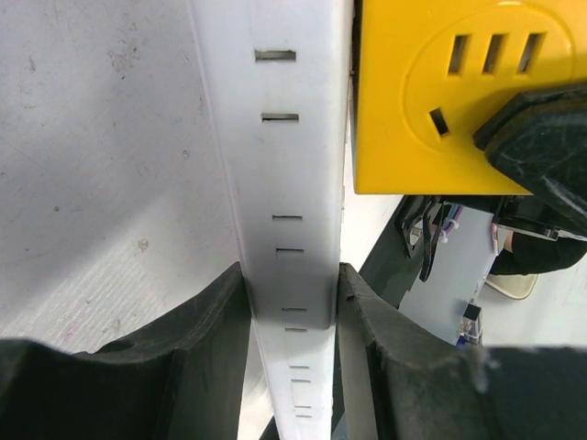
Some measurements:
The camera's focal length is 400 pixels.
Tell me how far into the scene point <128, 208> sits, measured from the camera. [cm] 16.3 cm
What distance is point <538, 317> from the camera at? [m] 2.037 m
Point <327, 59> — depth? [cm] 7.4 cm
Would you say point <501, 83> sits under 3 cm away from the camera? no
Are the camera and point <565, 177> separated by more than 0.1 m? no
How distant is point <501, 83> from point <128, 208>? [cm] 14.0 cm
